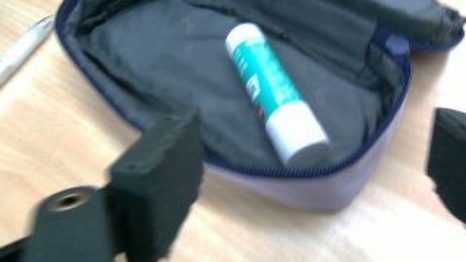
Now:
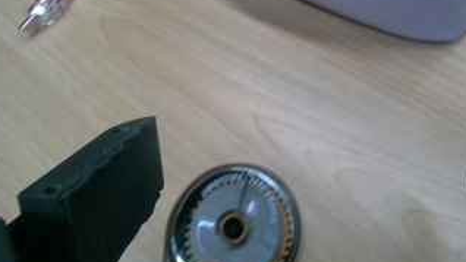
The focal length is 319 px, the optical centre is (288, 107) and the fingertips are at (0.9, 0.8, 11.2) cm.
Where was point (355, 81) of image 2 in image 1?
[244, 257]
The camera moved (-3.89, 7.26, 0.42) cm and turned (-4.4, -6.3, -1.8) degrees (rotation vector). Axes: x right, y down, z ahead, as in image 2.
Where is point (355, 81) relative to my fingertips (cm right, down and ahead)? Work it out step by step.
Same point in image 1: (244, 257)
Lens distortion: small
With the camera's turn undone = (244, 257) rotated by (4.4, 6.3, 1.8) degrees = (276, 226)
Shift in y = 226 - 81 = 145 px
Pixels from centre = 226 - 107 = 119 px
Depth = (focal length × move down - pixels from centre × move ahead) / shift = (319 × 7.26 - 119 × 0.42) / 145 = (2315.94 - 49.98) / 145 = 2265.96 / 145 = 15.6 cm
Right of the camera = (x - centre x) × depth / focal length = (355 - 288) × 15.6 / 319 = 3.3 cm
Down from the camera = (y - centre y) × depth / focal length = (81 - 107) × 15.6 / 319 = -1.3 cm
Offset = (right, down, depth) - fingertips = (3.3, -1.3, 15.6) - (0.9, 0.8, 11.2) = (2.4, -2.1, 4.4) cm
Would closing now pinch that exact spot? no
